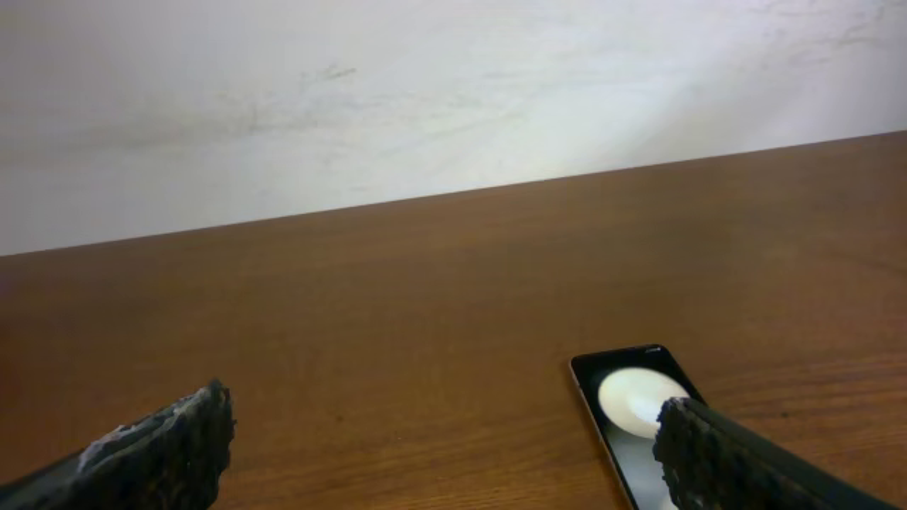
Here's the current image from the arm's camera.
The side-to-side move that centers the gripper on the phone @ <631, 377> is 11.8 centimeters to the right.
Along the gripper's pointing direction, the phone @ <631, 377> lies ahead of the fingertips by 16.8 centimeters.
